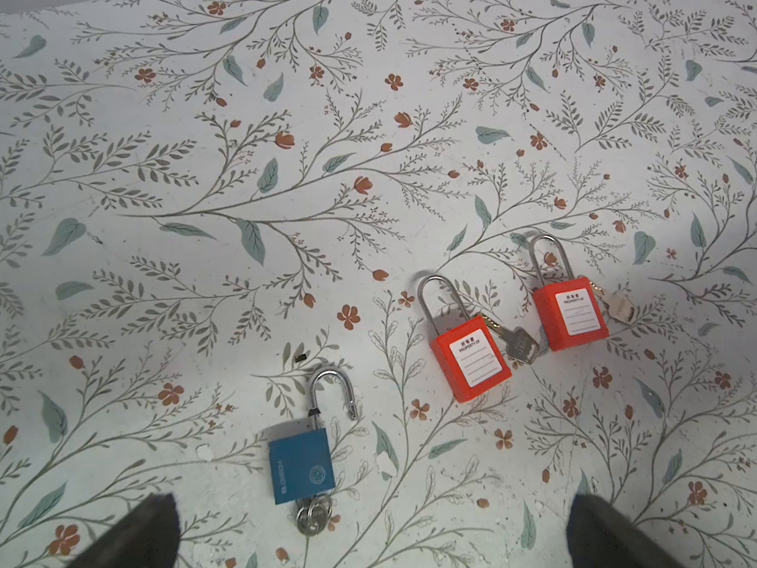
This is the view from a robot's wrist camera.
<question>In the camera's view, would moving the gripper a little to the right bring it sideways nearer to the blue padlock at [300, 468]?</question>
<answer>no</answer>
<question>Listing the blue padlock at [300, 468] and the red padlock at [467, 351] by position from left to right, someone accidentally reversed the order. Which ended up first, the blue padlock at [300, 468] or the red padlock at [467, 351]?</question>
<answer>the red padlock</answer>
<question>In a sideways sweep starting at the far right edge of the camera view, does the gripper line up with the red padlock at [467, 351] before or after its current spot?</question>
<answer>before</answer>
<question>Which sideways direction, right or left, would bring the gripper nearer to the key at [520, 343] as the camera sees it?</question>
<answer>right</answer>
